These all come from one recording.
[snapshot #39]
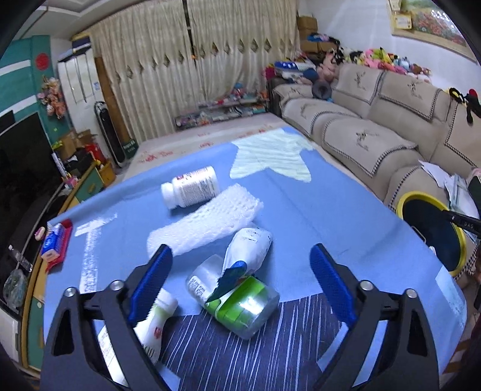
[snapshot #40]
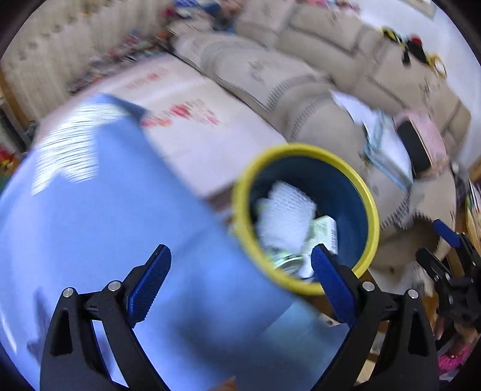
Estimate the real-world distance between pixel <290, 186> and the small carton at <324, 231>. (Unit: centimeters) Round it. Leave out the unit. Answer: 11
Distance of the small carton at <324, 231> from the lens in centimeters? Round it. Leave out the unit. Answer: 32
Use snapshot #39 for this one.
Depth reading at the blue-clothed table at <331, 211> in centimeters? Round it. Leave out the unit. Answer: 24
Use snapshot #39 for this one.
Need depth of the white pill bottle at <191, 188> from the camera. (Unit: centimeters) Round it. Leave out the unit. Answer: 25
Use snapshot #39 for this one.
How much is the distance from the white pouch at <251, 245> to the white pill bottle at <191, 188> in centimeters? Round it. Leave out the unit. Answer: 14
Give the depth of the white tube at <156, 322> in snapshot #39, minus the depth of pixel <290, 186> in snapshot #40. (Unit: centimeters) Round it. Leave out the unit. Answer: -21
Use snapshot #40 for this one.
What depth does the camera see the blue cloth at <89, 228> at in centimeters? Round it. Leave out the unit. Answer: 15
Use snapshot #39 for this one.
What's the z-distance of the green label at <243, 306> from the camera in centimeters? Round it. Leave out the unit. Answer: 12
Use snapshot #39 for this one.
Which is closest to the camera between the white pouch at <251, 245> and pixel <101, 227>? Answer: white pouch at <251, 245>
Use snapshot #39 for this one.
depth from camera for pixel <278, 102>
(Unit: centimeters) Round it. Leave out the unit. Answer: 196
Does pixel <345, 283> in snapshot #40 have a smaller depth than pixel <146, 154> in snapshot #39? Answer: yes
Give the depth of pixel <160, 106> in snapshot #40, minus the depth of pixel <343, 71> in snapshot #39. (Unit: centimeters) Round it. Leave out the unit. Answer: -40
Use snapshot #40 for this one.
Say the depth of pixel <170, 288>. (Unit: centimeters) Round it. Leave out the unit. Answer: 14
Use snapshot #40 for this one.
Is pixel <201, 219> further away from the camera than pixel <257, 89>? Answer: no
